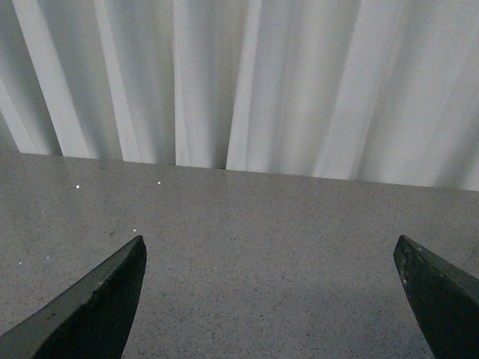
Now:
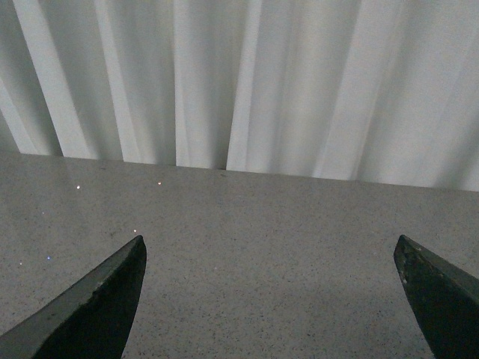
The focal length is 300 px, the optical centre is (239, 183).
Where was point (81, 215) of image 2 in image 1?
[80, 214]
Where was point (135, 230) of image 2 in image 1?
[134, 230]
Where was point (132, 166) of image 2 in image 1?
[131, 165]
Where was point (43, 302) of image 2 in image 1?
[43, 302]
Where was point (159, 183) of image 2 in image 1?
[159, 183]
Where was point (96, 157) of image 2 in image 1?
[95, 156]
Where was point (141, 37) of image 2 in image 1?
[141, 36]
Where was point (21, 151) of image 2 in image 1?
[20, 150]
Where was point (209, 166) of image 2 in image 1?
[208, 165]
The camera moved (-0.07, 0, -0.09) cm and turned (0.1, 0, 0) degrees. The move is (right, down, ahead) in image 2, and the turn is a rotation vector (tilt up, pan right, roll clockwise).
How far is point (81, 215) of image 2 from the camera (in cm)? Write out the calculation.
Match in image 1: (80, 214)
Lens distortion: small
Corrected for the turn = (80, 214) rotated by (-0.1, 0, 0) degrees = (80, 215)
Disparity in x = 80 - 81 = -1 px, too small to triangulate
Depth ≈ 54.1 cm
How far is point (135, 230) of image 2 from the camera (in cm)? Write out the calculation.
Match in image 1: (134, 230)
Lens distortion: small
Corrected for the turn = (134, 230) rotated by (-0.1, 0, 0) degrees = (134, 231)
Disparity in x = 134 - 135 = -1 px, too small to triangulate
Depth ≈ 50.8 cm
